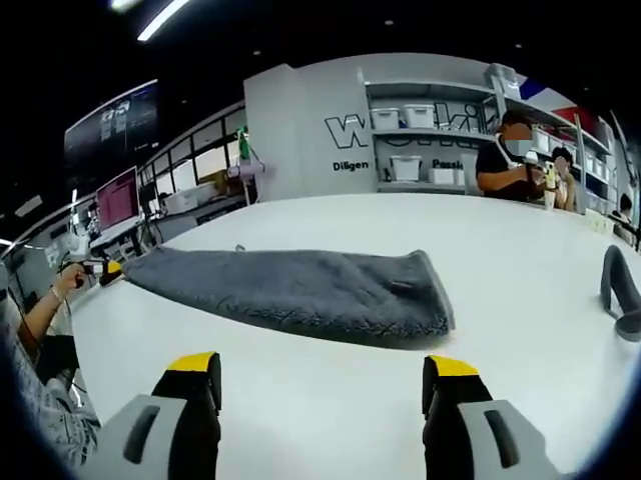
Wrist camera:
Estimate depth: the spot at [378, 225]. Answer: about 50.2 cm
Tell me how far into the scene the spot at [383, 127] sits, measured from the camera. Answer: about 178.6 cm
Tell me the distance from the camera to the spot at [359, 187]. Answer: about 264.6 cm
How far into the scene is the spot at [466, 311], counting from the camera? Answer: about 18.7 cm
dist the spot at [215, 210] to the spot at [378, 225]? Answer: about 234.4 cm
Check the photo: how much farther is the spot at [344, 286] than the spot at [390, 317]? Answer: about 6.3 cm
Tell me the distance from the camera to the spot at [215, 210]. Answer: about 229.5 cm
